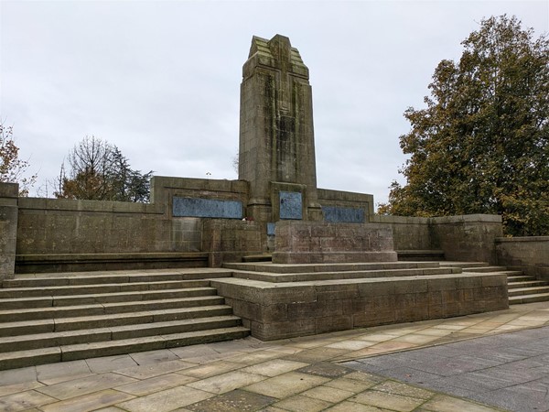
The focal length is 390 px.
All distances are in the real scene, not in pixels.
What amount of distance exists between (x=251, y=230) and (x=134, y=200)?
33344 millimetres

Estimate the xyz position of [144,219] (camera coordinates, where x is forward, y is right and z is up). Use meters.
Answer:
(11.96, -4.00, -0.41)

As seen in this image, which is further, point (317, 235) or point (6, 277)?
point (317, 235)

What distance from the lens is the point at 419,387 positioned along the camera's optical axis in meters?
4.30

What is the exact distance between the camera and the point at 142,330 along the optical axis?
6.91 m

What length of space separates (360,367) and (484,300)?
6233 mm

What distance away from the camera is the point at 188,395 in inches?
168

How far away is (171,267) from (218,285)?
3.49 metres

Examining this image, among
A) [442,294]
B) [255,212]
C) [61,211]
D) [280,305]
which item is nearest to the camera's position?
[280,305]

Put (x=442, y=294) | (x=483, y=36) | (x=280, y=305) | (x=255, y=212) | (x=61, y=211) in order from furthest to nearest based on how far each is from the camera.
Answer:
(x=483, y=36) → (x=255, y=212) → (x=61, y=211) → (x=442, y=294) → (x=280, y=305)

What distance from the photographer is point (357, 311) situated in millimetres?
7910

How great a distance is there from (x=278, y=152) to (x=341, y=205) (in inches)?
144

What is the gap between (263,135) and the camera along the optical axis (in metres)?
13.8

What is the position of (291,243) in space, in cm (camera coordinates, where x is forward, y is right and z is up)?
(959, 42, -91)

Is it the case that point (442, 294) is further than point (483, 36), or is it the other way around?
point (483, 36)

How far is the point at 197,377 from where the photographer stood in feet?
16.2

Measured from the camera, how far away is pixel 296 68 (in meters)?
14.9

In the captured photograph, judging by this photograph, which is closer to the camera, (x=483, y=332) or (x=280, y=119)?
(x=483, y=332)

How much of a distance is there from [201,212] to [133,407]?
9.17 meters

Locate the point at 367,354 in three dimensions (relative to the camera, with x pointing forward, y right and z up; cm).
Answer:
(579, 138, -221)

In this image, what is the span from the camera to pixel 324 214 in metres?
15.2

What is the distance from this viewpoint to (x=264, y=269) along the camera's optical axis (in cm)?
920

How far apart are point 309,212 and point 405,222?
4926mm
